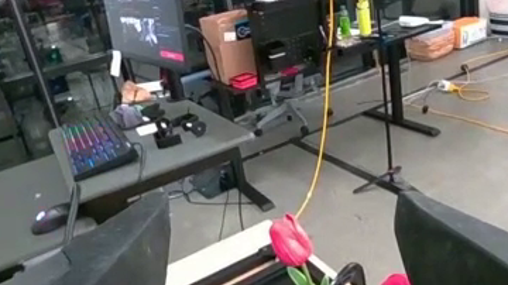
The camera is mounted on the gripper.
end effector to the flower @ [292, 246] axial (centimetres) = 27.3
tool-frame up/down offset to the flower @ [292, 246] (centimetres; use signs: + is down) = 19.7
